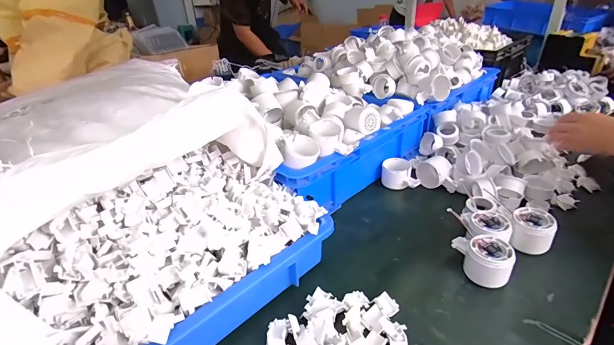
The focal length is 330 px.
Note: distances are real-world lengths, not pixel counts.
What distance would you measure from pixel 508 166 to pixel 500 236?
0.781 ft

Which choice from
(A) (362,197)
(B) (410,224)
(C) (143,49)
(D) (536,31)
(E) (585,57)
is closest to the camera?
(B) (410,224)

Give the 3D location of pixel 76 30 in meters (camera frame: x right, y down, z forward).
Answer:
(-0.743, -0.458, 1.052)

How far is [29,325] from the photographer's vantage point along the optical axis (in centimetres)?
31.6

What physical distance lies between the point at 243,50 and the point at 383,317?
5.886ft

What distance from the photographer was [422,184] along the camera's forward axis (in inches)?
26.83

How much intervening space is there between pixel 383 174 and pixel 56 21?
1098mm

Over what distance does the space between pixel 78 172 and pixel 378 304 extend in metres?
0.375

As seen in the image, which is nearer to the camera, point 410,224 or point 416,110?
point 410,224

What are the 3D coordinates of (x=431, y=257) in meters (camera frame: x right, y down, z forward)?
(0.197, 0.134, 0.517)

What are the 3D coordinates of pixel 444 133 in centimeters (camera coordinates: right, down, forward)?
(32.9, -9.2, 78.0)

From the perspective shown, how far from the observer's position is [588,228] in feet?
1.747

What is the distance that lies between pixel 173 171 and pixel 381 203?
1.261 feet

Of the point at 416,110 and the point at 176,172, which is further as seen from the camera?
the point at 416,110

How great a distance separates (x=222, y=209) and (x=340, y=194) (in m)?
0.245

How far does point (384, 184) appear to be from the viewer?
26.93 inches

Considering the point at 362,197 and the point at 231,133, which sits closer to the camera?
the point at 231,133

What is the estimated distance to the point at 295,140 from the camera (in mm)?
559

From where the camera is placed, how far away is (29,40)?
1002 mm

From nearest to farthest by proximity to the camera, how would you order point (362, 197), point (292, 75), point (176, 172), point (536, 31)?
point (176, 172)
point (362, 197)
point (292, 75)
point (536, 31)

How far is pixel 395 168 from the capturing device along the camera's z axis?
0.666m

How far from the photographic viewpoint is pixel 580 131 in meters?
0.630

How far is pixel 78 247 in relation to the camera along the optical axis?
375mm
